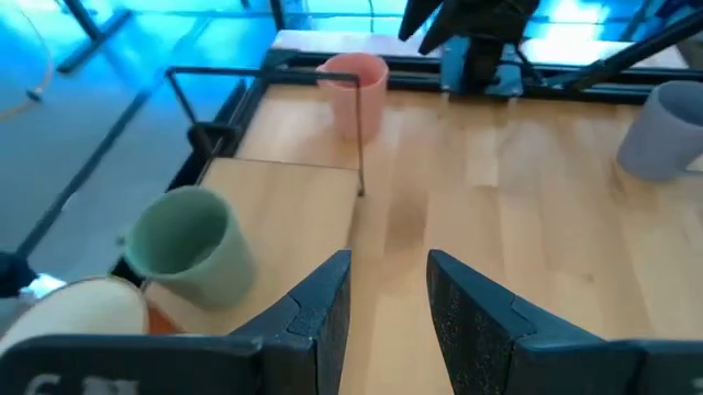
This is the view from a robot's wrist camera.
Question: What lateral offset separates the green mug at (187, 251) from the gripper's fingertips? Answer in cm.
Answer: Left 17.6 cm.

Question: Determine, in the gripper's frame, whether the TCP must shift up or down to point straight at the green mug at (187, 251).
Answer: Down.

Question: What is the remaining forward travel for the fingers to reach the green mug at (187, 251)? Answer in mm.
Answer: About 213 mm.

